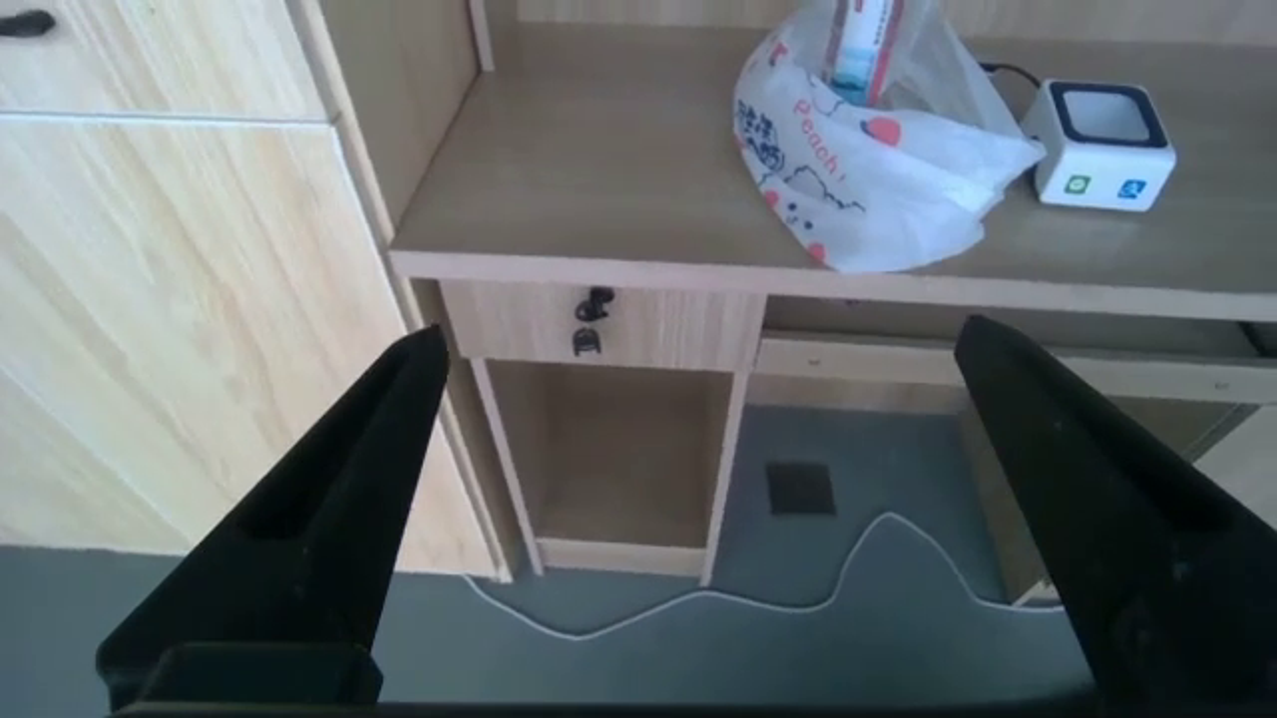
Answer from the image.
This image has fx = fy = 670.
Is the keyed drawer at (521, 322) nearer the camera than the bag, or is it the reverse?
Answer:
The bag.
What's your best estimate of how long the keyed drawer at (521, 322) is (cm)?
Answer:
About 27.5 cm.
